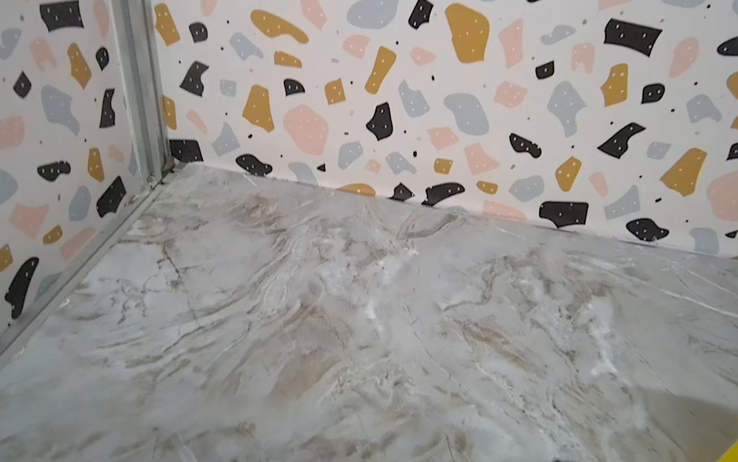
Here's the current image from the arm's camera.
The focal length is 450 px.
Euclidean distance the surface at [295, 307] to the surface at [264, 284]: 0.039 m
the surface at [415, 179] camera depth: 0.570 m
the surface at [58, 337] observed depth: 0.325 m
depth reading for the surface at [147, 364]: 0.321 m
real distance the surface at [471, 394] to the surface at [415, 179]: 0.284 m
